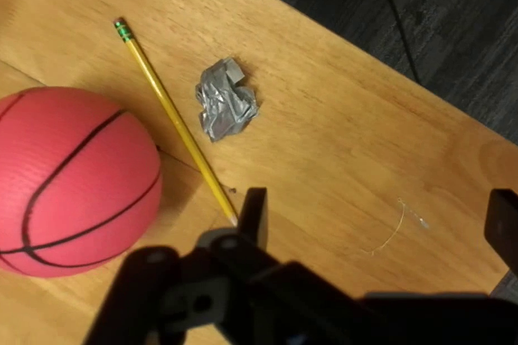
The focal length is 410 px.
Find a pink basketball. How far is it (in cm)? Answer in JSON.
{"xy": [51, 183], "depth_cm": 21.1}
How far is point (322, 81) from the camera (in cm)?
31.0
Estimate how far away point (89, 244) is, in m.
0.232
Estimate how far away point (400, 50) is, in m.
1.193
